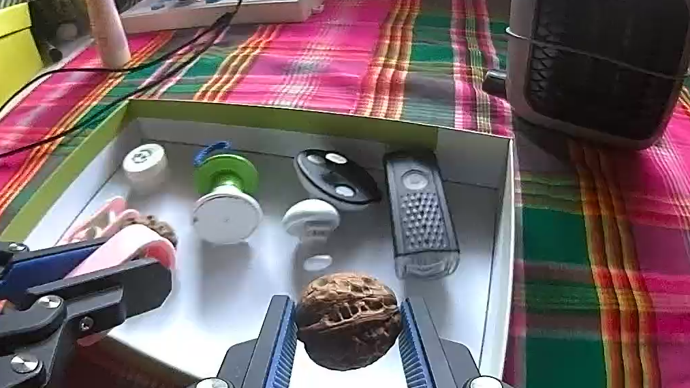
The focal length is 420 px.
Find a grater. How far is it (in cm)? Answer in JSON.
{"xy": [419, 216], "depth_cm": 17.6}
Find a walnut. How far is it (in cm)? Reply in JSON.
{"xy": [348, 326], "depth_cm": 10.5}
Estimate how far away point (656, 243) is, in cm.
18.0
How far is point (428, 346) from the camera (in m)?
0.092
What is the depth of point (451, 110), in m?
0.270
